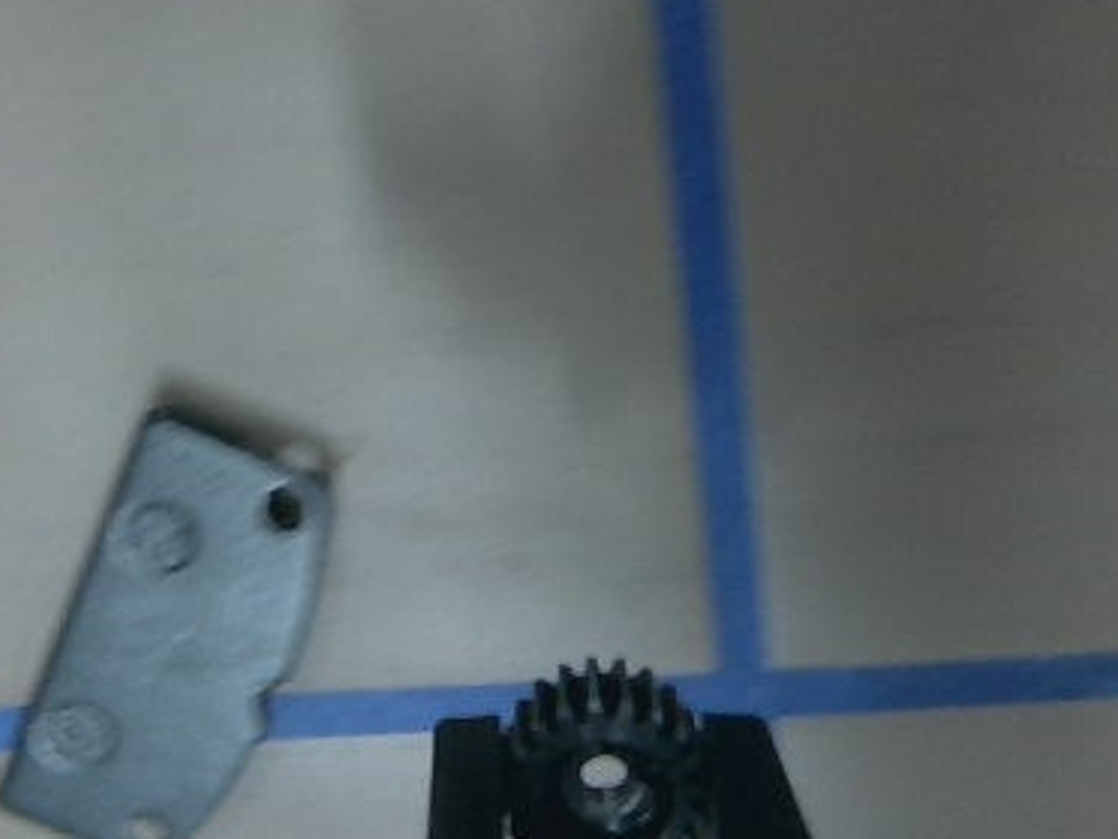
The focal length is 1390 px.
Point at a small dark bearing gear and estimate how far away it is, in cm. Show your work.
Position in the image: (599, 747)
Endpoints: (509, 771), (698, 771)
Apparent span = 698 - 509 = 189 px
Physical span ≈ 2.0 cm
Depth = focal length · physical span / apparent span = 1390 · 2.0 / 189 = 14.7 cm
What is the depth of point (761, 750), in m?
0.144
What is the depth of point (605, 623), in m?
0.260
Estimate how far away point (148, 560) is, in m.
0.252
